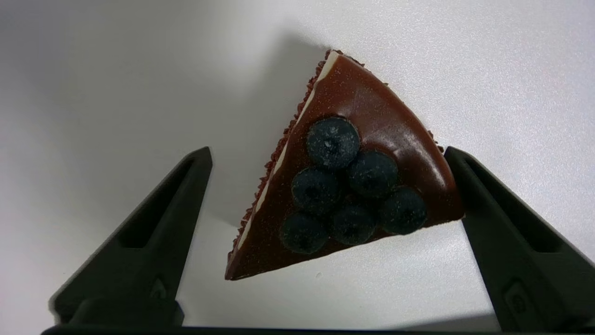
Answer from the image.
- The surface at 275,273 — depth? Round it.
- 17 cm
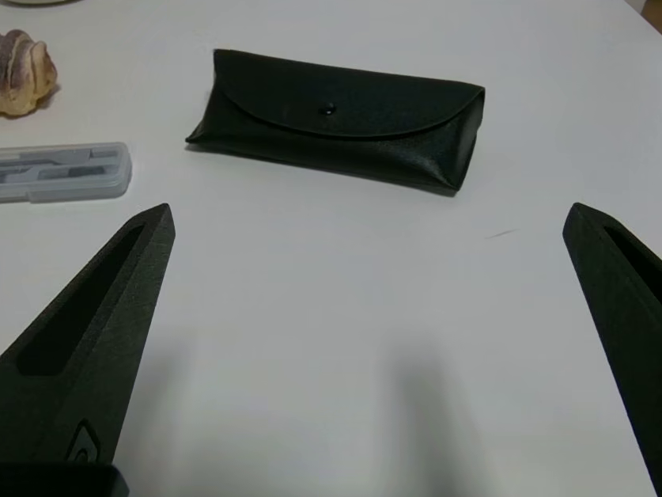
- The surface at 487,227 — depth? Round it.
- 27 cm
